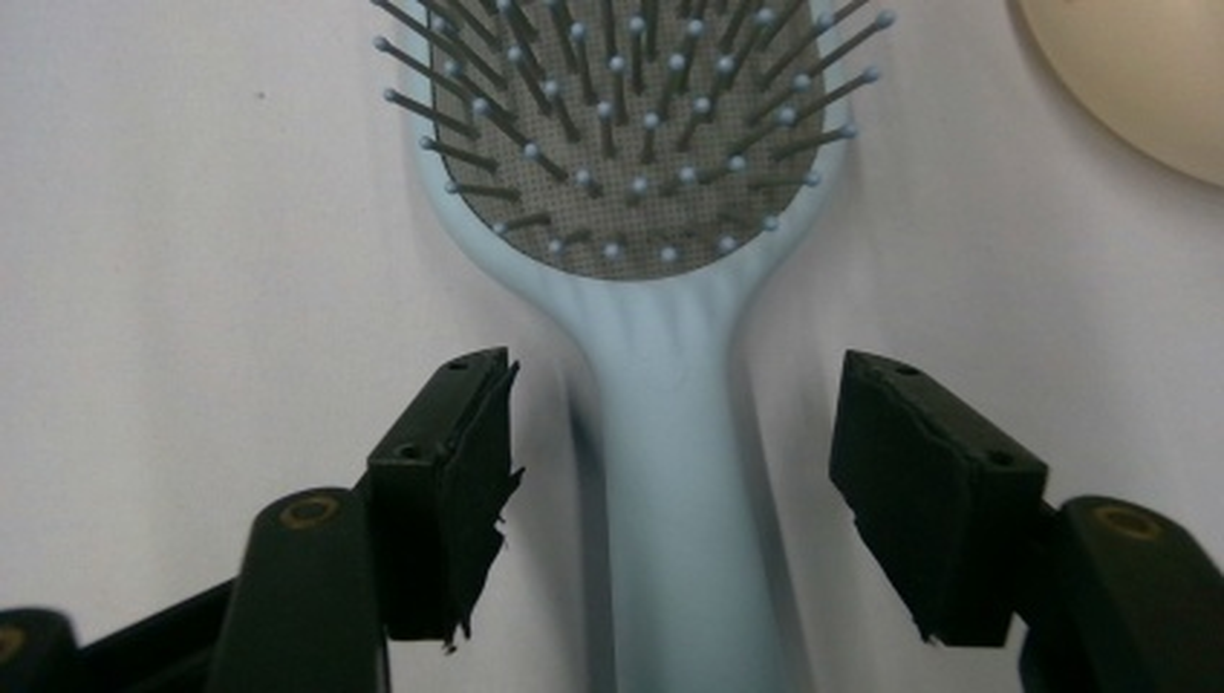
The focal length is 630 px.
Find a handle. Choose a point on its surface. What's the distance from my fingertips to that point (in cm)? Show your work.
Where the fingertips would meet: pixel (660, 383), depth ≈ 11.2 cm
Handle: pixel (700, 642), depth ≈ 8.1 cm
Ahead = object depth − fingertip depth = 8.1 − 11.2 = -3.1 cm
Right of the fingertips ≈ 0.3 cm
Down from the fingertips ≈ 3.2 cm
Distance = √(ahead² + right² + down²) = √((-3.1)² + 0.3² + 3.2²) = 4.5 cm
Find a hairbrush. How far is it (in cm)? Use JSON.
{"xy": [636, 128], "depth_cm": 8.3}
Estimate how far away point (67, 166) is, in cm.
11.9
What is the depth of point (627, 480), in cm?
8.6
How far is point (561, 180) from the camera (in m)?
0.084
